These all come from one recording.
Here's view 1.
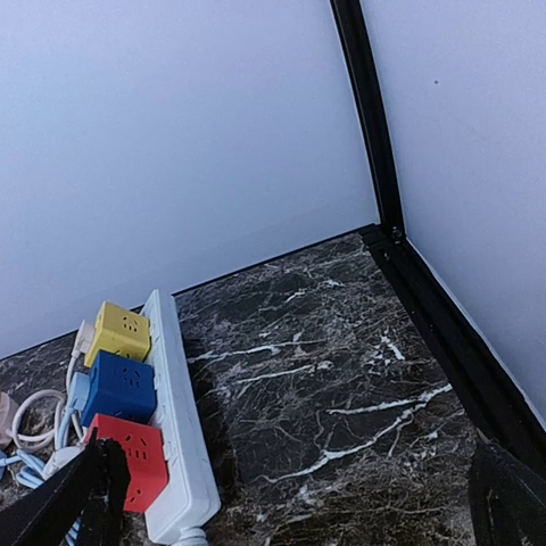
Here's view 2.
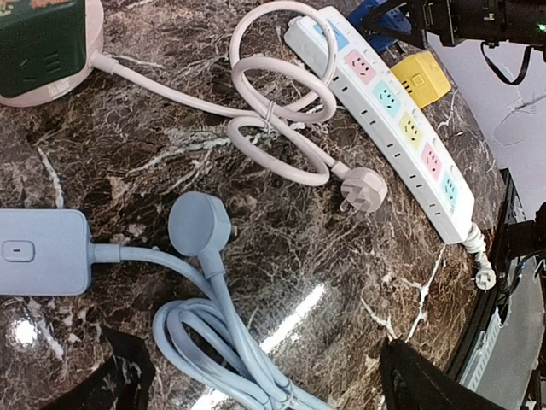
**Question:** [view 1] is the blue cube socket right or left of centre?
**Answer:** left

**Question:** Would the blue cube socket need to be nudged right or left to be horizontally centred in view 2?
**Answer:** left

